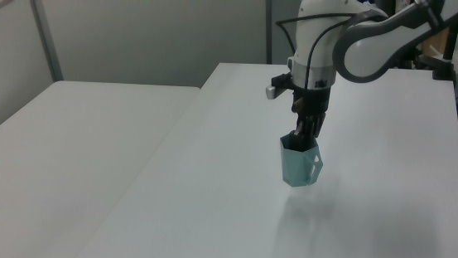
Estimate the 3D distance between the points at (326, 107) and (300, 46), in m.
0.15
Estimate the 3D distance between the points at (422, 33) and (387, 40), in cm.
5.6
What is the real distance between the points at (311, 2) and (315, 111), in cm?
22.0
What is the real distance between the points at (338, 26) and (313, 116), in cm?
20.4
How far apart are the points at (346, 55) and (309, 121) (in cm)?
22.1
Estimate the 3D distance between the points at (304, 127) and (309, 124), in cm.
1.6
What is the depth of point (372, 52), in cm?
85.9
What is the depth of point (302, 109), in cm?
105.5
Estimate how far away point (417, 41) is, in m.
0.84
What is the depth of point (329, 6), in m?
0.92
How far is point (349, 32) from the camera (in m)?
0.88
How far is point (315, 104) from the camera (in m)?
1.04
